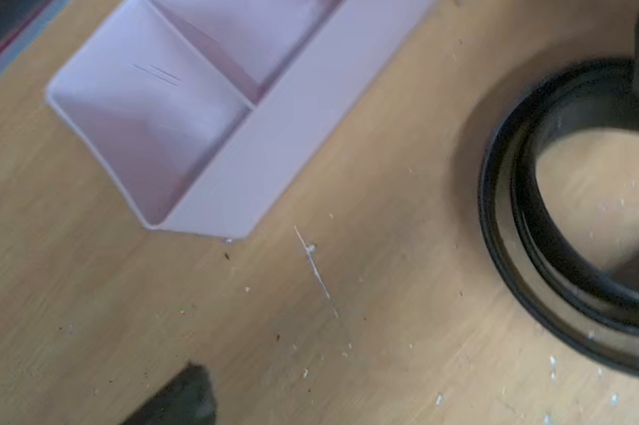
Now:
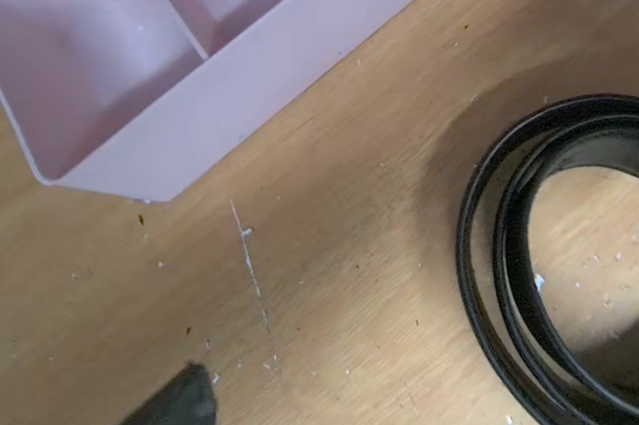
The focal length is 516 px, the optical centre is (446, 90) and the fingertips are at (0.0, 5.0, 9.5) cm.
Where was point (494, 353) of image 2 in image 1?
[523, 299]
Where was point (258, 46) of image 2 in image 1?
[292, 91]
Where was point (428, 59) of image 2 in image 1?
[435, 75]
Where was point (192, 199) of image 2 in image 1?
[264, 231]
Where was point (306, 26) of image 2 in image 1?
[324, 68]
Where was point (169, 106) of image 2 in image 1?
[233, 150]
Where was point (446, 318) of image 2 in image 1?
[485, 284]
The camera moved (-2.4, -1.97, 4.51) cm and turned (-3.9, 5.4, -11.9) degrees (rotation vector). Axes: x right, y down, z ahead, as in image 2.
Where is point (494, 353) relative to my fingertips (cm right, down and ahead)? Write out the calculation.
In image 1: (523, 299)
Lens distortion: small
Without the rotation = (523, 299) rotated by (3.9, -5.4, 11.9) degrees = (433, 264)
Disparity in y = 264 - 353 = -89 px
Pixels from centre = 264 - 90 = 174 px
Depth = (focal length · move down - pixels from centre · move ahead) / disparity = (516 · (-1.97) - 174 · 4.51) / (-89) = (-1016.52 - 784.74) / (-89) = -1801.26 / (-89) = 20.2 cm
Right of the camera ≈ 1.9 cm
Down from the camera ≈ 9.7 cm
Offset = (right, down, depth) - fingertips = (1.9, 9.7, 20.2) - (0.0, 5.0, 9.5) = (1.9, 4.7, 10.7) cm
If I closed now, would that point be between the fingertips? no
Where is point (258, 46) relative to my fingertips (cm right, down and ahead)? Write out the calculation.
In image 1: (292, 91)
Lens distortion: small, but non-square pixels can throw off triangulation
Depth ≈ 21.3 cm
Right of the camera = (x - centre x) · depth / focal length = (258 - 446) · 21.3 / 516 = -7.8 cm
Down from the camera = (y - centre y) · depth / focal length = (46 - 90) · 21.3 / 516 = -1.8 cm
Offset = (right, down, depth) - fingertips = (-7.8, -1.8, 21.3) - (0.0, 5.0, 9.5) = (-7.8, -6.8, 11.8) cm
If I closed now, would that point be between the fingertips? no
